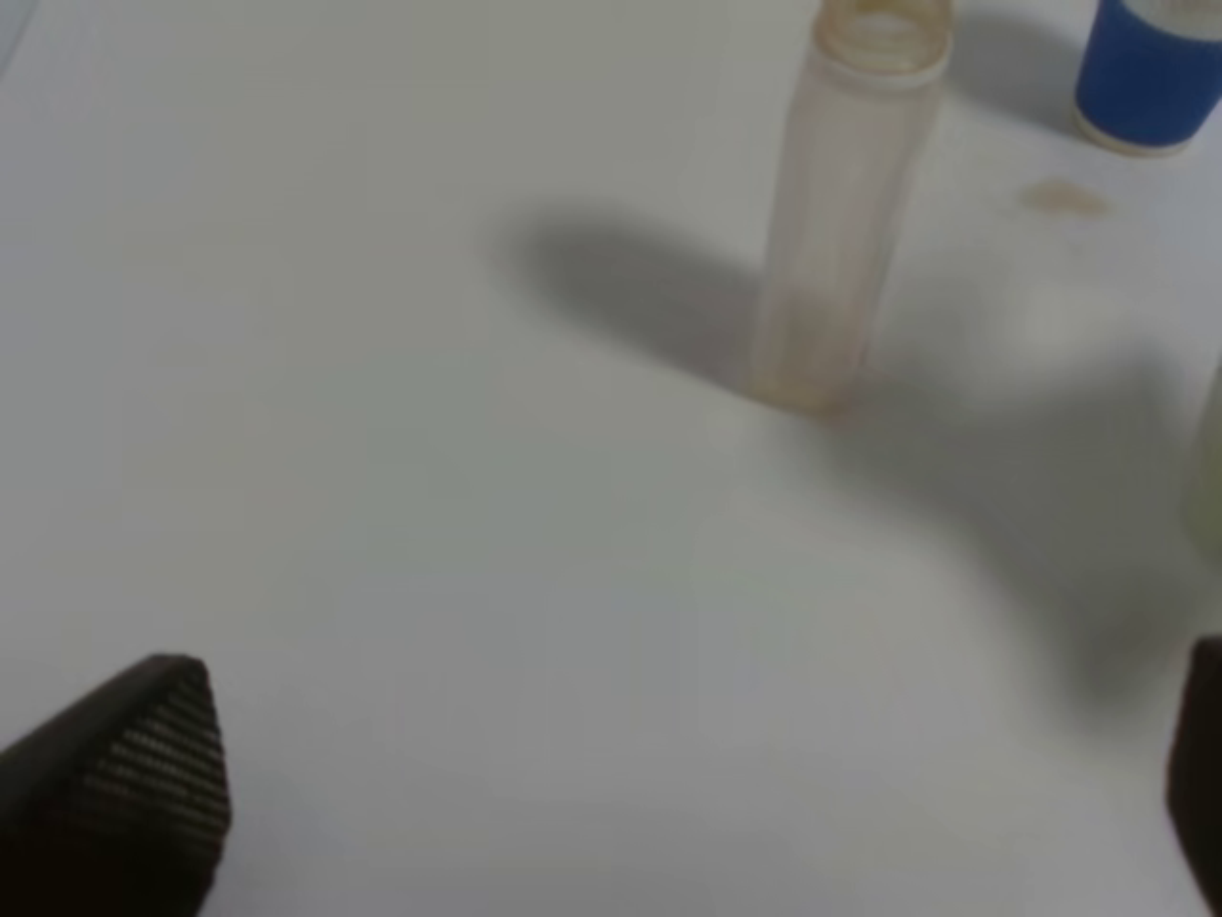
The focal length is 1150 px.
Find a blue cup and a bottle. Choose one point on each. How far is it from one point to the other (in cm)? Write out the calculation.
Blue cup: at (1152, 77), depth ~ 51.4 cm
Bottle: at (863, 109), depth ~ 34.6 cm
Gap across the image ~ 17.4 cm
Depth gap = 51.4 - 34.6 = 16.8 cm
Distance = sqrt(gap across the image**2 + depth gap**2) = sqrt(17.4**2 + 16.8**2) = 24.2 cm
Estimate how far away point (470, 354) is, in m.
0.454
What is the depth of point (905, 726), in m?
0.365
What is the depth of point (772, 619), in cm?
38.6
